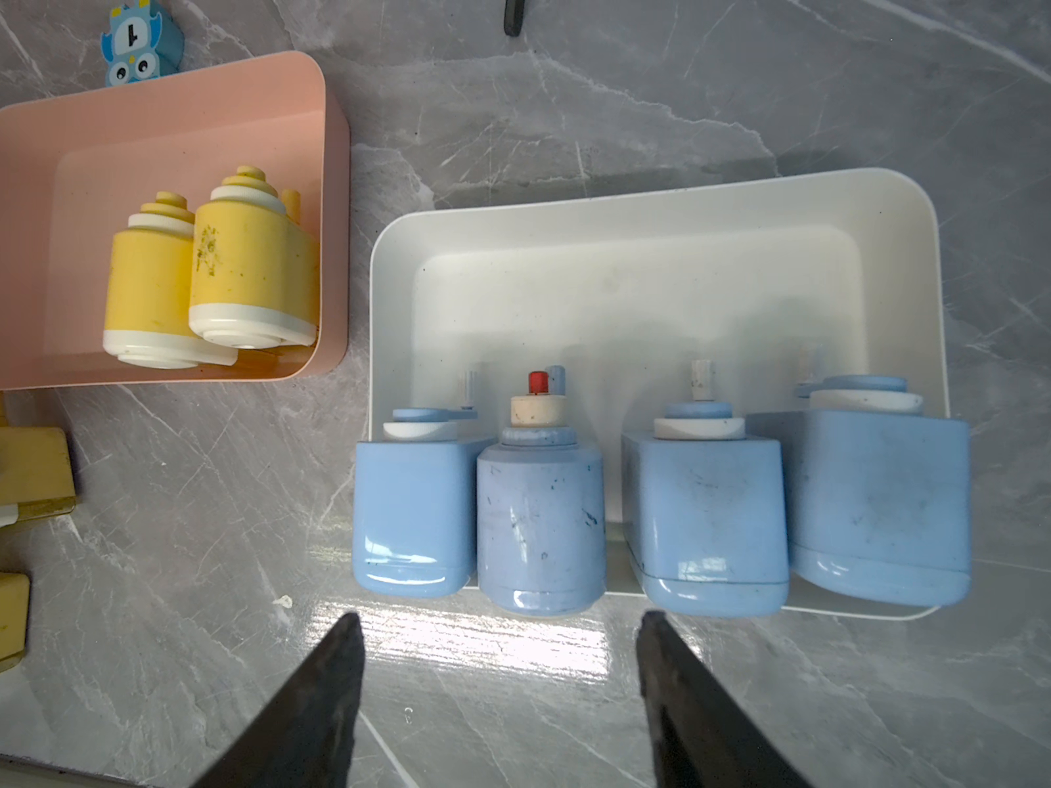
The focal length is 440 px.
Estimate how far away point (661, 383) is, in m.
0.249
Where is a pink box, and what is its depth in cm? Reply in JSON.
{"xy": [79, 157], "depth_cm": 34.4}
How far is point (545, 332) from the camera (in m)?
0.264
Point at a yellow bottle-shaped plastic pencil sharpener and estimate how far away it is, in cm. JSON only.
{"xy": [254, 272], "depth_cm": 21.6}
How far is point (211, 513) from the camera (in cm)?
30.3
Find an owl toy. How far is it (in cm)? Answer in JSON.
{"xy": [144, 39], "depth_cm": 31.9}
